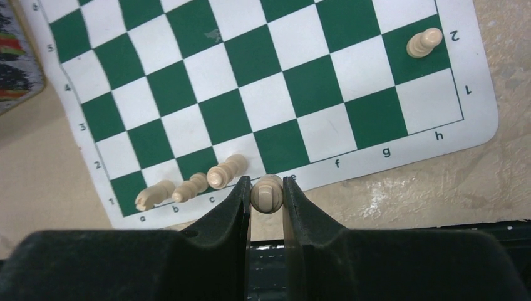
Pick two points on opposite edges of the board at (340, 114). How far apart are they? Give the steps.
Physical span ~ 35.0 cm
Endpoints: (66, 114), (497, 114)
Span in pixels = 497 - 66 = 431 px
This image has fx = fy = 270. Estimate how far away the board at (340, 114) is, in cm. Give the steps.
Depth = focal length * physical span / span in pixels = 270 * 35.0 / 431 = 21.9 cm
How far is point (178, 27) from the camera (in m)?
0.215
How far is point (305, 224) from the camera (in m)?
0.083
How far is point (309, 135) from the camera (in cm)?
21.0
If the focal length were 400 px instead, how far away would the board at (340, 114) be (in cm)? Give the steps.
Depth = focal length * physical span / span in pixels = 400 * 35.0 / 431 = 32.5 cm
